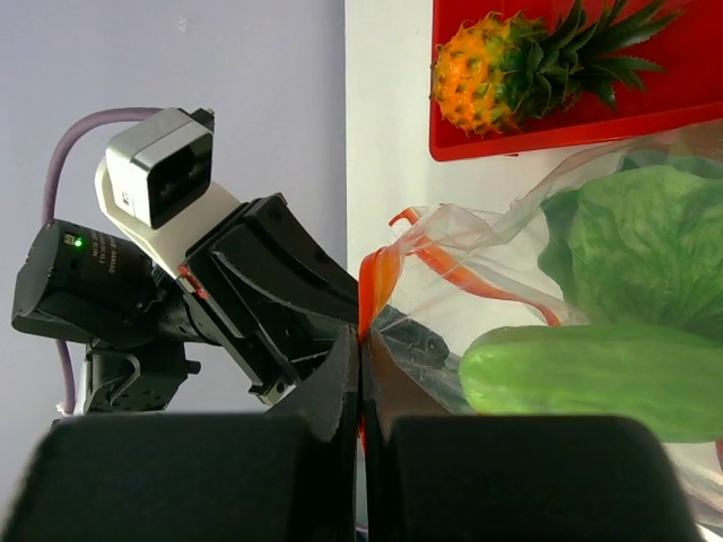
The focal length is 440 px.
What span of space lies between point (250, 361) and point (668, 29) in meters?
0.35

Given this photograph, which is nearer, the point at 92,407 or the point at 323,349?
the point at 323,349

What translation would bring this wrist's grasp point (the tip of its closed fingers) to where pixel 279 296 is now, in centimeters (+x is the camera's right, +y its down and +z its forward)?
(-4.0, -0.9, 6.3)

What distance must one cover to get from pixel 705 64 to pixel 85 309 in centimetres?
41.2

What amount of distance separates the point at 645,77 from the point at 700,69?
0.03 m

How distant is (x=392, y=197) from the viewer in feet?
2.26

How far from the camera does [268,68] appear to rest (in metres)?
0.80

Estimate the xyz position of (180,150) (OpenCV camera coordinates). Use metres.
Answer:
(-0.081, -0.054, 0.192)

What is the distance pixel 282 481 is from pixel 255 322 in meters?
0.20

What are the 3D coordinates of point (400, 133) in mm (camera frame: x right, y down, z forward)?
(51, -210, 654)

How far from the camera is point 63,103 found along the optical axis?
0.67m

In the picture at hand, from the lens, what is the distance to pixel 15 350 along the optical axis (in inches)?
27.72

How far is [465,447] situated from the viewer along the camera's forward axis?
0.03m

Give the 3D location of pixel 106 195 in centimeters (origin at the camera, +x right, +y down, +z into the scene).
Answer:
(-12.3, -3.8, 20.7)

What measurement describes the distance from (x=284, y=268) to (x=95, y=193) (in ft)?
2.10

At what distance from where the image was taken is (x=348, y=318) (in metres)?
0.22

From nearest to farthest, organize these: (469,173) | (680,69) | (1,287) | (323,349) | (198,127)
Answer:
1. (198,127)
2. (323,349)
3. (680,69)
4. (469,173)
5. (1,287)

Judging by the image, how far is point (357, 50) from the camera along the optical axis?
0.77m

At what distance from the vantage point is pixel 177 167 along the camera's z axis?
19.7 centimetres

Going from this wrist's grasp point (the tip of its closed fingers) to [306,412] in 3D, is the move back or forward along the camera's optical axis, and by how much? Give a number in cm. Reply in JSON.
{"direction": "back", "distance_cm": 7.3}

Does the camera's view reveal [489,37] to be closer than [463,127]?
Yes

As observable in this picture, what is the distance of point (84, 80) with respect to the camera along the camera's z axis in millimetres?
680

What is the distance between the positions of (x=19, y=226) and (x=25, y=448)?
367 mm

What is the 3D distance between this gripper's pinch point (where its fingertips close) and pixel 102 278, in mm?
173

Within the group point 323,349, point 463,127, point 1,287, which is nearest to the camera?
point 323,349

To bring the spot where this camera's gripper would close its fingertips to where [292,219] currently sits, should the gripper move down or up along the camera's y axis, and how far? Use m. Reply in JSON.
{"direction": "up", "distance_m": 0.049}

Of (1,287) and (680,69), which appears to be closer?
(680,69)
